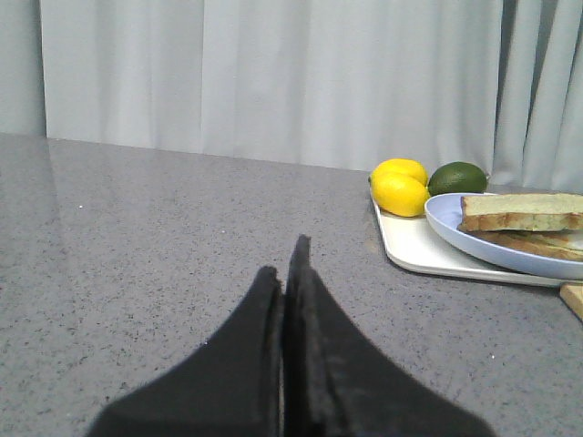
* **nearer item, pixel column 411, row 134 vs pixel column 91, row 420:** Pixel column 91, row 420.
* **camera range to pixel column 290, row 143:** 32 inches.
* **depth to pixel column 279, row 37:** 29 inches.
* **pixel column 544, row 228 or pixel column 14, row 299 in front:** Pixel column 14, row 299.
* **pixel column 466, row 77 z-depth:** 29 inches.
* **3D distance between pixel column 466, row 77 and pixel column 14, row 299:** 27 inches.
